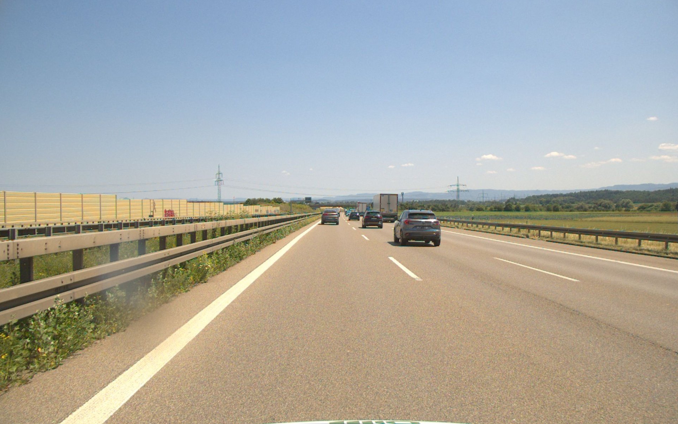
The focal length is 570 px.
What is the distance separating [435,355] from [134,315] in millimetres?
4304

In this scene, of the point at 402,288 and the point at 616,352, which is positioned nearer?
the point at 616,352

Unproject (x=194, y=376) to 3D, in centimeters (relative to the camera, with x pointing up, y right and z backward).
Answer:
(-145, -133, -531)

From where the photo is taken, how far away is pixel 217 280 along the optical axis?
1223cm

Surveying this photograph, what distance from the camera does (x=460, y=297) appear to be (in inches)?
407

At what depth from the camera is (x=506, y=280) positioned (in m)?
12.9

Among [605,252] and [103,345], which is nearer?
[103,345]

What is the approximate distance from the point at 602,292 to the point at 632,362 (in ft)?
18.2

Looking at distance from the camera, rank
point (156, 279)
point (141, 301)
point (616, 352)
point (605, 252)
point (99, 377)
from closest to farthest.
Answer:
point (99, 377), point (616, 352), point (141, 301), point (156, 279), point (605, 252)

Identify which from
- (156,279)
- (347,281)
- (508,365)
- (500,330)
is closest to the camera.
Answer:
(508,365)

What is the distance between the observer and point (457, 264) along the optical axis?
16960 mm

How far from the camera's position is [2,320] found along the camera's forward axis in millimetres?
5202

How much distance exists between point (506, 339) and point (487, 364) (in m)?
1.30

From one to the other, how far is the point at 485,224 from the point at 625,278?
37817mm

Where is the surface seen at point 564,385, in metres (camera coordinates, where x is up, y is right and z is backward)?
(-1.49, 2.03, -5.14)

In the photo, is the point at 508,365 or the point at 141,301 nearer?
the point at 508,365

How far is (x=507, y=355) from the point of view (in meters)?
6.15

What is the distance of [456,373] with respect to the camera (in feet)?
18.0

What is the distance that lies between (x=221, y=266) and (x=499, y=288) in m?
6.91

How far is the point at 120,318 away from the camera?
288 inches

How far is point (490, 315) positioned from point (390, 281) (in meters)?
4.22

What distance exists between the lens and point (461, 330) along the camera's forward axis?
24.3 feet

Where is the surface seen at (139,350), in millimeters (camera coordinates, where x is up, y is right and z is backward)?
(-1443, -2189, -6302)
